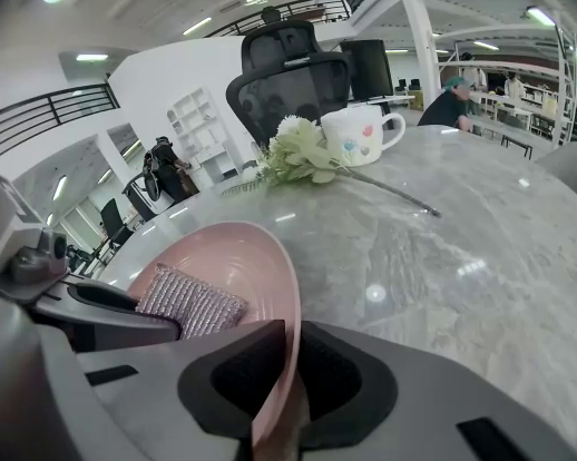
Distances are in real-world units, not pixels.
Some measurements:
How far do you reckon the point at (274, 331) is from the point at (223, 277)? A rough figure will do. ~0.10 metres
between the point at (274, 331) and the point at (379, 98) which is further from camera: The point at (379, 98)
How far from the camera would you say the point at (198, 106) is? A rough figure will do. ~2.63 metres
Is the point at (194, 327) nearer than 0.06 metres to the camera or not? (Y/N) N
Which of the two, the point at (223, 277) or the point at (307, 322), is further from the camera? The point at (223, 277)
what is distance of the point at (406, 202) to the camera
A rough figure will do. ~0.17 metres
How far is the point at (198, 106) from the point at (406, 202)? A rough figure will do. ~3.89 metres
